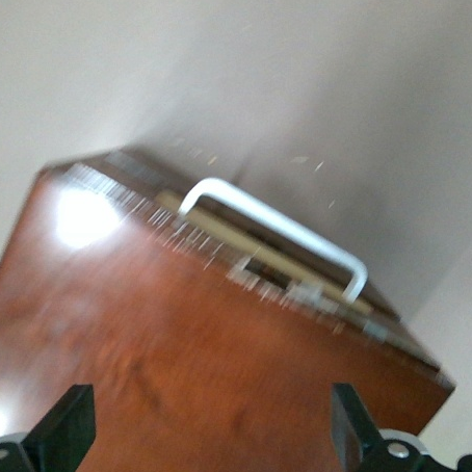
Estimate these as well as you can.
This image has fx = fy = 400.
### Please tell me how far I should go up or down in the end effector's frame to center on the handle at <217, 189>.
8.9 centimeters up

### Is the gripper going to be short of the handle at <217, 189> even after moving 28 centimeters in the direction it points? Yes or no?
No

